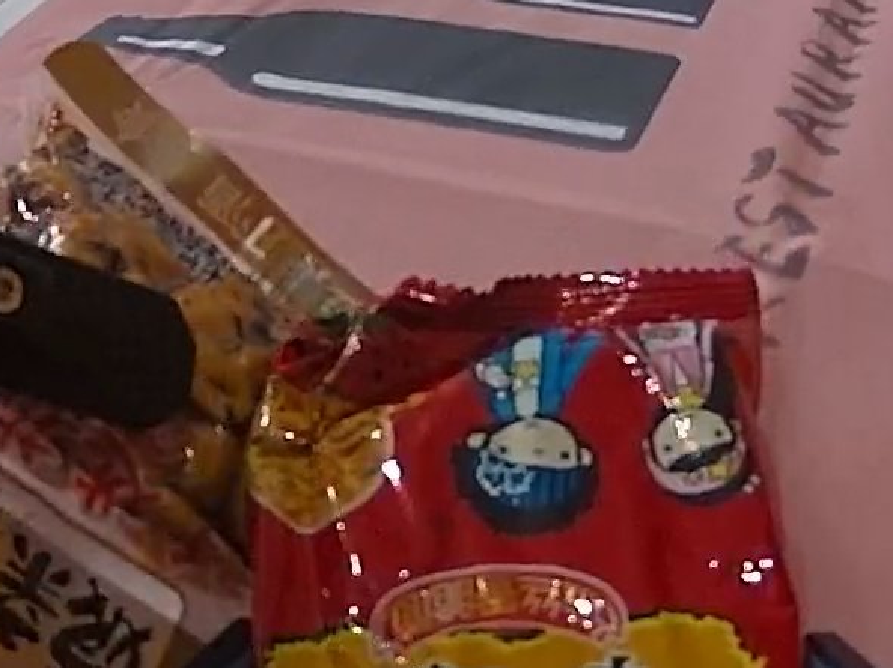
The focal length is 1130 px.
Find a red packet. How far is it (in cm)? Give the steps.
Position in the image: (526, 617)
Opposite edges: (255, 624), (799, 619)
Size in the image = √((799 − 255)² + (624 − 619)²) = 544 px
Real size ≈ 6.5 cm
Distance from the camera = focal length × real size / size in the image = 1130 × 6.5 / 544 = 13.5 cm
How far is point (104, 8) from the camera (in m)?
0.326
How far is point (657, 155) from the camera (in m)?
0.251
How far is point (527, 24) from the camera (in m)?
0.293
